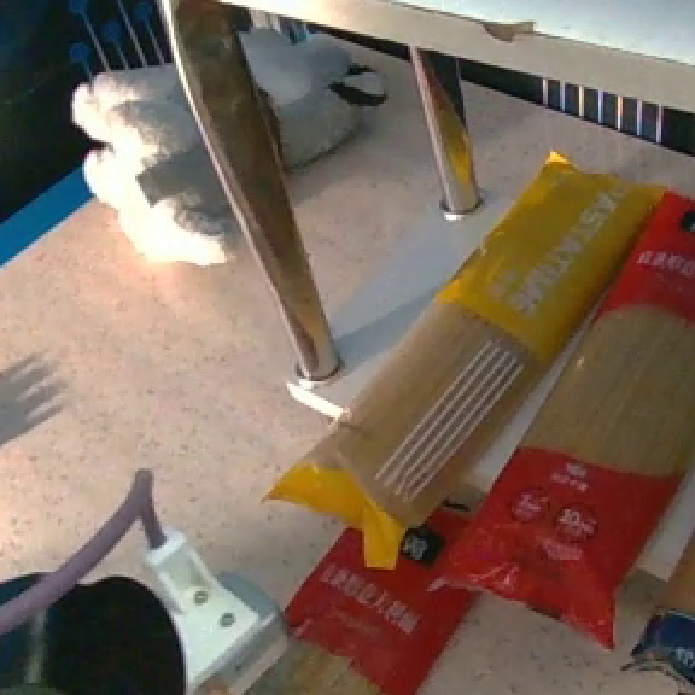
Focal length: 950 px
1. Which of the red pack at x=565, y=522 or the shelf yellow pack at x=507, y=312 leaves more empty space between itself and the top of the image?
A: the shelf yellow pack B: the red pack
B: the red pack
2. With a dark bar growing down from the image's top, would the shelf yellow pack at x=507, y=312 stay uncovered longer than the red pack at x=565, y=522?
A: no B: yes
A: no
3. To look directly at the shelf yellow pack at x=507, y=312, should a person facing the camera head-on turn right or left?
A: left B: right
A: left
